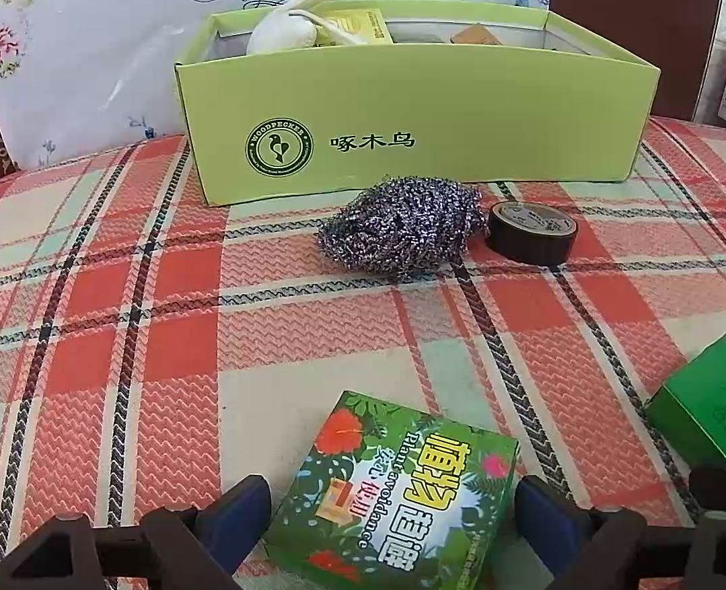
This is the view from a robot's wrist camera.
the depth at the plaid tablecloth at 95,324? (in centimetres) roughly 21.3 cm
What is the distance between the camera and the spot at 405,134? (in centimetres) roughly 26.7 cm
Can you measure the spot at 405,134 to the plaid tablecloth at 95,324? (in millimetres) roughly 187 mm
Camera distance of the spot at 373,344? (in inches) roughly 7.9 in
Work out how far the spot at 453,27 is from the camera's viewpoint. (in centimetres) roughly 36.5 cm
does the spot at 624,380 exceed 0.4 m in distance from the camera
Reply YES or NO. NO
